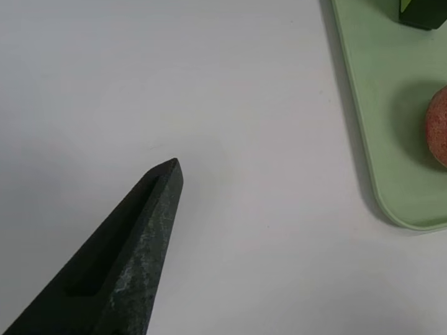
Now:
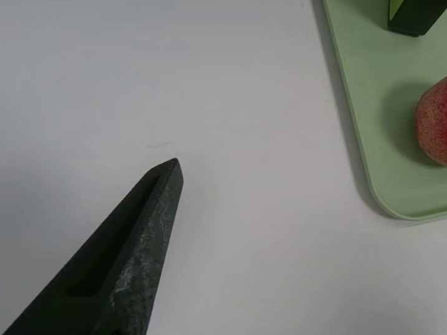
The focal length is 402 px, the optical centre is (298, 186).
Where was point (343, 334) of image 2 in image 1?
out of view
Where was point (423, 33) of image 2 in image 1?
[437, 27]
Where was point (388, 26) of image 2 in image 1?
[399, 19]
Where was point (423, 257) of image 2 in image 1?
[428, 267]
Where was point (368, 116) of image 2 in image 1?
[375, 117]
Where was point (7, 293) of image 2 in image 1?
out of view
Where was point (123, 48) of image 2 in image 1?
[115, 41]
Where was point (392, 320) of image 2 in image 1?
[394, 334]
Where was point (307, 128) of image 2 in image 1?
[309, 129]
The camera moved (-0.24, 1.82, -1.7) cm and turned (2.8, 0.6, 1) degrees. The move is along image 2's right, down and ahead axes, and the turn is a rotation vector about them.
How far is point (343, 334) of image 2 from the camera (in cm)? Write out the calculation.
In image 1: out of view, so can't triangulate
Estimated depth ≈ 28.8 cm
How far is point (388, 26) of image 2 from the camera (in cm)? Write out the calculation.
In image 1: (399, 19)
Lens distortion: small
Corrected for the turn = (399, 19) rotated by (-2.8, -0.6, -1) degrees = (390, 40)
Disparity in y = 40 − 26 = 14 px
Pixels from centre = 40 − 186 = -146 px
Depth = (focal length × move down − pixels from centre × move ahead) / disparity = (402 × 1.82 − (-146) × (-1.7)) / 14 = (731.64 − 248.2) / 14 = 483.44 / 14 = 34.5 cm
